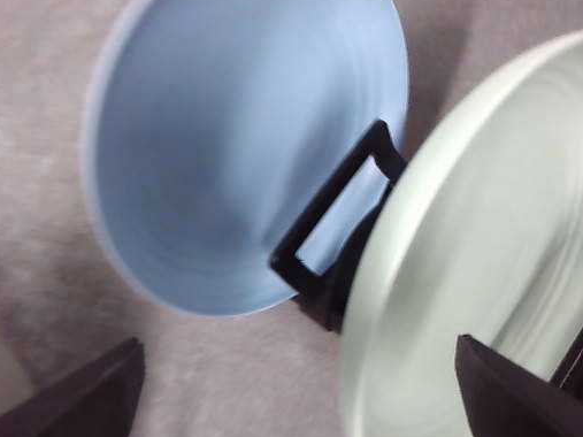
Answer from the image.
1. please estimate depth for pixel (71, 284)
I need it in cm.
40.9cm
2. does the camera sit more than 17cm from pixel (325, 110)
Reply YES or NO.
YES
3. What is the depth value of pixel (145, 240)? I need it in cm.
25.2cm
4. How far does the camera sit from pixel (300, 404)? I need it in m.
0.320m
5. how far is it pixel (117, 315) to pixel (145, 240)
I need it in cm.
15.7cm
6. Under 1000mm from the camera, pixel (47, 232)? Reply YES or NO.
YES
